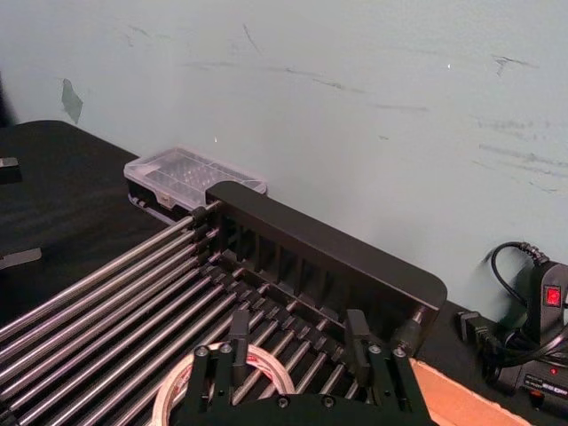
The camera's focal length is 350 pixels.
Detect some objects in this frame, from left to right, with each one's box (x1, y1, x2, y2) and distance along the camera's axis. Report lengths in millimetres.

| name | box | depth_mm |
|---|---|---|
| black metal roller rack | [0, 182, 446, 426] | 275 |
| clear plastic organizer box | [124, 147, 267, 212] | 411 |
| orange cardboard box | [411, 359, 530, 426] | 243 |
| black power supply | [458, 241, 568, 416] | 246 |

